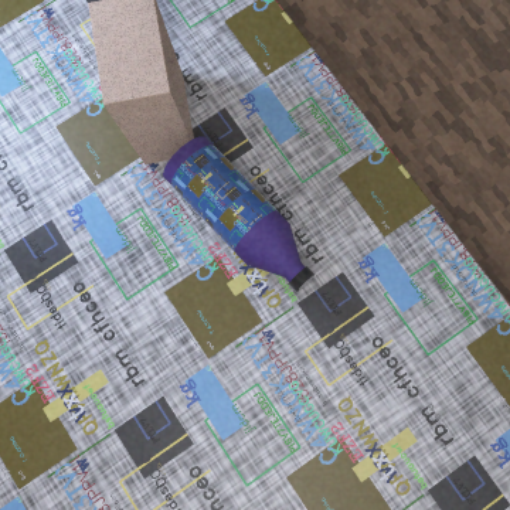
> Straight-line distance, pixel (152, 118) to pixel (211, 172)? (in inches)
3.5
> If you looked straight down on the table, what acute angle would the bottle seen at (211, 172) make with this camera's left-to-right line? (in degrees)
47
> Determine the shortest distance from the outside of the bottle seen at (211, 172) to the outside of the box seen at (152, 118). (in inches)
0.3
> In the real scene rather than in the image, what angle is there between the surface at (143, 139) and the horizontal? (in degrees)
90
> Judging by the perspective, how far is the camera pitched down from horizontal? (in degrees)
79
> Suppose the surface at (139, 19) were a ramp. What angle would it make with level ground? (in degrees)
0
